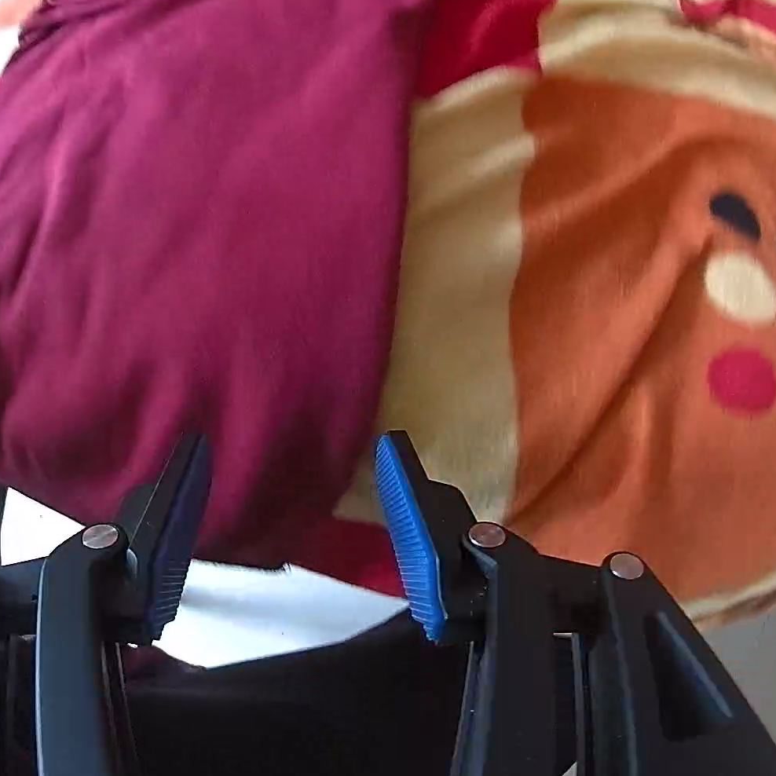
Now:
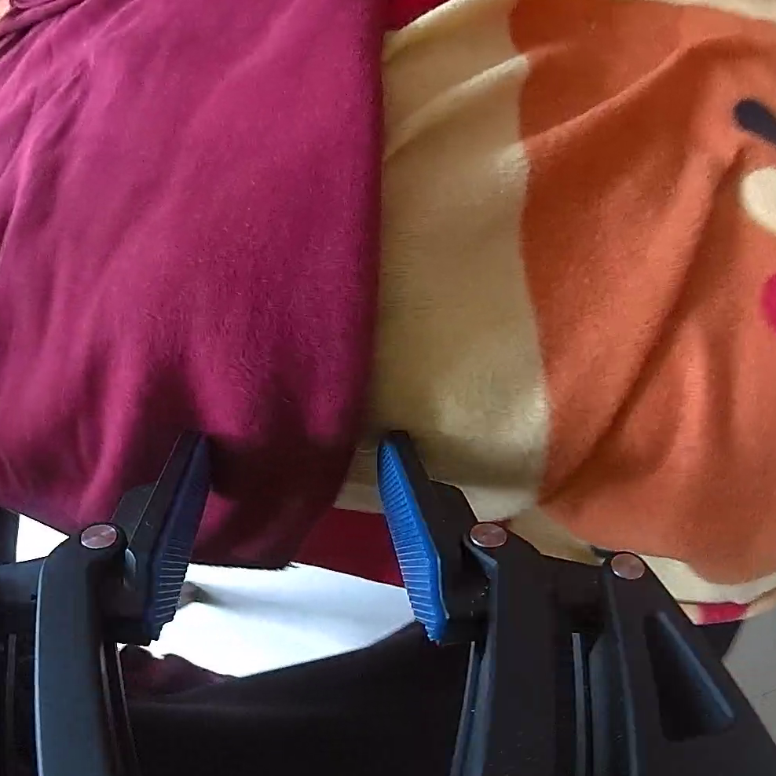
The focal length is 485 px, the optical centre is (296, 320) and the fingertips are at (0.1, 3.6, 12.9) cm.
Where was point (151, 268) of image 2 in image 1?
[187, 296]
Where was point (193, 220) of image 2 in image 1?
[231, 260]
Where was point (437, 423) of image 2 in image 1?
[426, 452]
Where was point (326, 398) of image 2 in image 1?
[340, 427]
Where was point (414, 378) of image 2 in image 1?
[410, 415]
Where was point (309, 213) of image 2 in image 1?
[337, 271]
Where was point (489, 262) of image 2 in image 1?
[481, 324]
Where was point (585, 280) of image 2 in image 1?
[559, 343]
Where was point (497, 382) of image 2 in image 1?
[478, 422]
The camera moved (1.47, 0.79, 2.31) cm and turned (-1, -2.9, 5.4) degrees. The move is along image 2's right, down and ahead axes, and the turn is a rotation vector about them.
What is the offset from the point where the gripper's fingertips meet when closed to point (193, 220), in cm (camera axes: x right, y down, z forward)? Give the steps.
In image 1: (231, 260)
Lens distortion: small
Without the rotation = (231, 260) rotated by (1, 2.9, -5.4) degrees = (250, 257)
Parallax in x = 250 − 193 = 57 px
Pixels from centre = 250 − 296 = -46 px
Depth = (focal length × move right − pixels from centre × move ahead) / parallax = (485 × 1.47 − (-46) × 2.31) / 57 = (712.95 − (-106.26)) / 57 = 819.21 / 57 = 14.4 cm
Right of the camera = (x − centre x) × depth / focal length = (193 − 296) × 14.4 / 485 = -3.1 cm
Down from the camera = (y − centre y) × depth / focal length = (220 − 320) × 14.4 / 485 = -3.0 cm
Offset = (right, down, depth) − fingertips = (-3.1, -3.0, 14.4) − (0.1, 3.6, 12.9) = (-3.2, -6.6, 1.5) cm
Between the fingers? no
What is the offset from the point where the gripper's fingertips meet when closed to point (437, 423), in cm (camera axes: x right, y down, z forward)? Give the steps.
In image 1: (426, 452)
Lens distortion: too large to triangulate
Estimated depth ≈ 11.5 cm
Right of the camera ≈ 3.5 cm
Down from the camera ≈ 2.6 cm
Offset = (right, down, depth) − fingertips = (3.5, 2.6, 11.5) − (0.1, 3.6, 12.9) = (3.4, -1.0, -1.4) cm
Between the fingers? maybe
